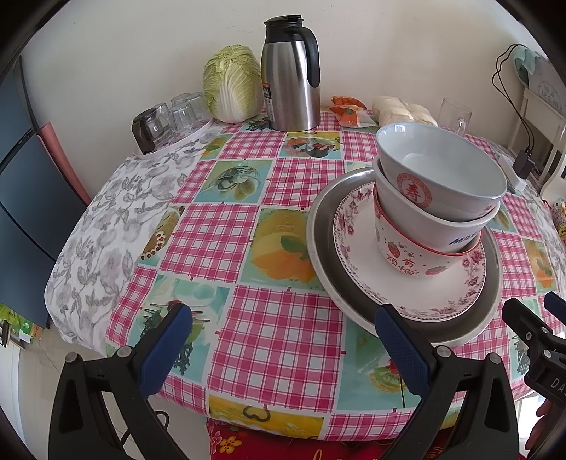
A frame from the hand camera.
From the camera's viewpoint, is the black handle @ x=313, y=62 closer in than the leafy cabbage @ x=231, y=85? yes
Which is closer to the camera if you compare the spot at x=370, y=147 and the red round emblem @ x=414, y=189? the red round emblem @ x=414, y=189
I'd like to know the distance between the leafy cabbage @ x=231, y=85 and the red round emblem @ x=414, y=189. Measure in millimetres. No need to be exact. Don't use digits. four hundred sixty-nine millimetres
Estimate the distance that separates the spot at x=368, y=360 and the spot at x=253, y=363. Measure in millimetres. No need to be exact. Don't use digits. one hundred twelve millimetres
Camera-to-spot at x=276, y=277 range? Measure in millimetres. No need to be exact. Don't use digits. two hundred forty-five millimetres
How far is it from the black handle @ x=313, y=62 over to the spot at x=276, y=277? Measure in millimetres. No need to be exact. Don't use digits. three hundred sixty-eight millimetres
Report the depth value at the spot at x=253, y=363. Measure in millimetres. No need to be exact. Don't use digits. one hundred eighty-seven millimetres
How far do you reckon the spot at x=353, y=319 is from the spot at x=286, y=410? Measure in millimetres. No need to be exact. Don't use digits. one hundred eleven millimetres
